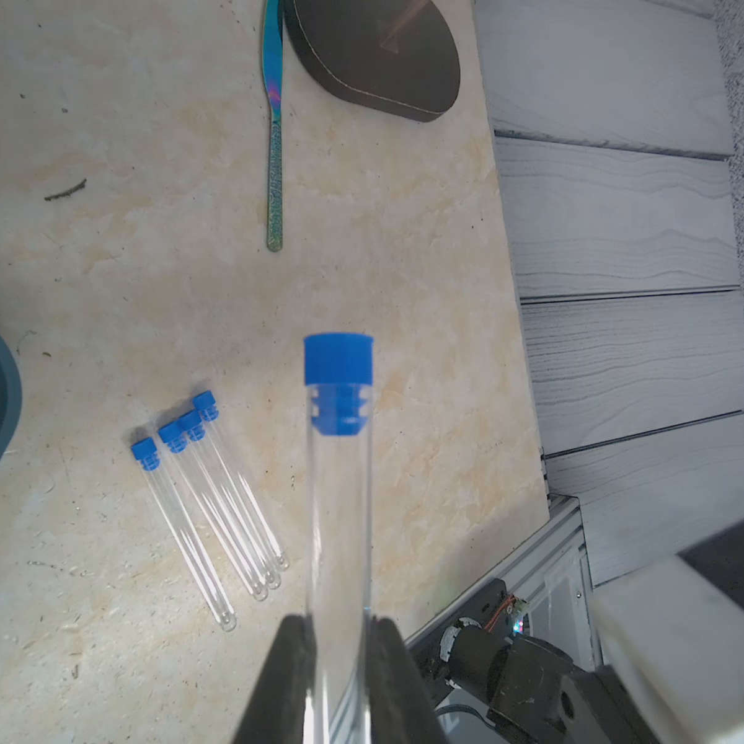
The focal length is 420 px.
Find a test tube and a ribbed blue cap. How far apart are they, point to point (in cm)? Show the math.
Test tube: at (144, 447), depth ≈ 29.6 cm
Ribbed blue cap: at (338, 354), depth ≈ 7.9 cm
Difference in the image plane ≈ 13.8 cm
Depth difference = 29.6 - 7.9 = 21.7 cm
Distance = √(difference in the image plane² + depth difference²) = √(13.8² + 21.7²) = 25.7 cm
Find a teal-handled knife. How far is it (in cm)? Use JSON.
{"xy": [271, 29], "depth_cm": 36.6}
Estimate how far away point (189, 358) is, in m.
0.32
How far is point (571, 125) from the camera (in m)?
0.53
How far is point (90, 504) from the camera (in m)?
0.28
